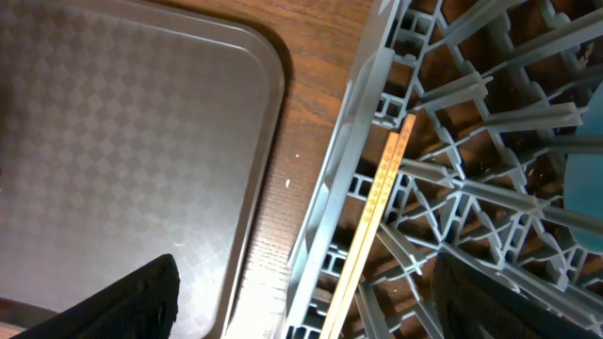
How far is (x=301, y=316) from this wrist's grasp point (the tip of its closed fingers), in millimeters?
88

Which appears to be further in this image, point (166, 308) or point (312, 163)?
point (312, 163)

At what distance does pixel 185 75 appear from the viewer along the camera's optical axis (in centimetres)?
26.0

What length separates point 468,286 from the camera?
7.7 cm

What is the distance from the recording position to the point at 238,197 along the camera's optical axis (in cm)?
26.5

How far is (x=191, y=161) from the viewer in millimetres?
265

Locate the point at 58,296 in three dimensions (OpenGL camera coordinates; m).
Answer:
(-0.221, -0.118, -0.279)

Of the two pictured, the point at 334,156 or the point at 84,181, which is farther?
the point at 84,181

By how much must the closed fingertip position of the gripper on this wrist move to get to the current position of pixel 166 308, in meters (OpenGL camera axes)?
(-0.039, -0.007, 0.005)

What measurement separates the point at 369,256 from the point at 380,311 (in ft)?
0.193

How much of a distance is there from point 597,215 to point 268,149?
0.776ft

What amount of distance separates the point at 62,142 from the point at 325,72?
23.9cm

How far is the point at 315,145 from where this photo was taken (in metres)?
0.261

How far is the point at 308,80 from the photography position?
25.7 centimetres

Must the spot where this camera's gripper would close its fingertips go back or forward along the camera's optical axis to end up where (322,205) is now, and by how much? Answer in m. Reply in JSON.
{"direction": "forward", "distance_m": 0.107}

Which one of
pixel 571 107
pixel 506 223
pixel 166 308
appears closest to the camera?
pixel 166 308

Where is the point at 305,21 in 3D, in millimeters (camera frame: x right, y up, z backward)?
(6, 123, -254)

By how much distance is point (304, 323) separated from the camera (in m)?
0.255

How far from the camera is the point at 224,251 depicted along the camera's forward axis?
269 millimetres

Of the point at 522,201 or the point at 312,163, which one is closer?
the point at 522,201

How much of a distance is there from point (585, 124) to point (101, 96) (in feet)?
1.254

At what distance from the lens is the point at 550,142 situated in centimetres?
23.5

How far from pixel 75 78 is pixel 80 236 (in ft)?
0.462

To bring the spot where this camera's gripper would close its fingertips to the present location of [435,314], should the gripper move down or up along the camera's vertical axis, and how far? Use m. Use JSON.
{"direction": "down", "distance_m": 0.077}

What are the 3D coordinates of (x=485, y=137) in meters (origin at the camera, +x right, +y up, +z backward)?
(0.153, 0.025, -0.248)

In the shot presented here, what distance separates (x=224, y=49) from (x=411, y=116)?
0.162 m

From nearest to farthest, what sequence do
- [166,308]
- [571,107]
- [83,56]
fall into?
[166,308] < [571,107] < [83,56]
